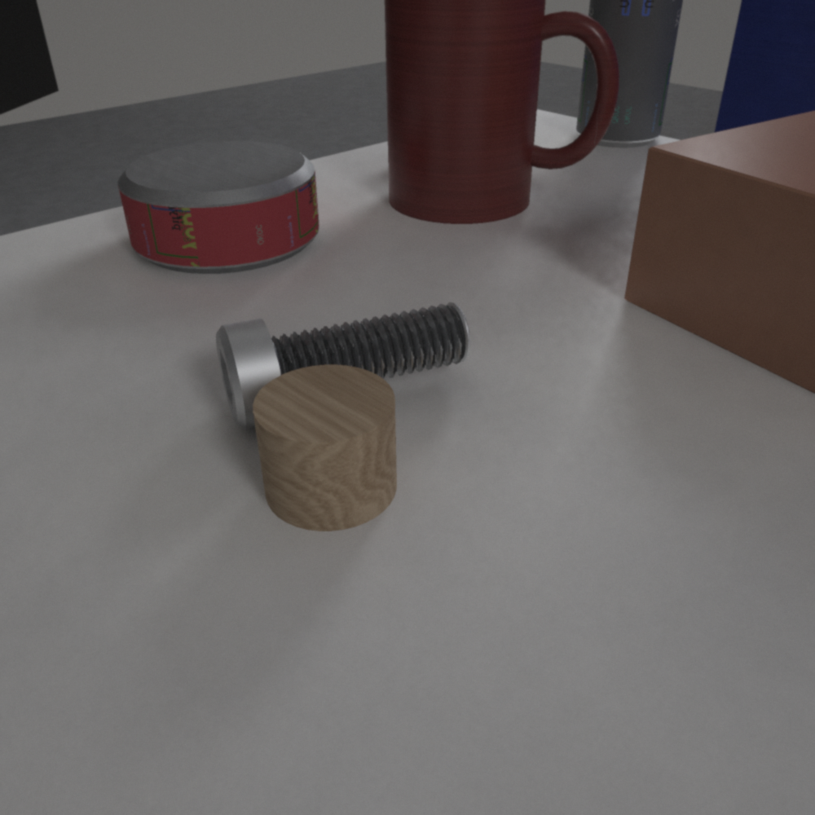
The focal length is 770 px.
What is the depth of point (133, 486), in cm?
20.8
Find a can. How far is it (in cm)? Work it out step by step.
Pixel: (220, 205)
Edges: (125, 215), (316, 199)
Apparent size = sqrt((316 - 125)**2 + (215 - 199)**2) = 192 px
True size ~ 8.0 cm
Distance = focal length * true size / apparent size = 770 * 8.0 / 192 = 32.1 cm
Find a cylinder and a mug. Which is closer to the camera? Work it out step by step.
Cylinder: pixel (327, 446), depth ~ 17.8 cm
Mug: pixel (478, 104), depth ~ 34.0 cm
Compare the depths: 17.8 < 34.0
Closer: cylinder
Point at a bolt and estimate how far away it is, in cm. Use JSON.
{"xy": [338, 346], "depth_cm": 22.5}
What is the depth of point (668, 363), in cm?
25.9
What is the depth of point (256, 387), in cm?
21.2
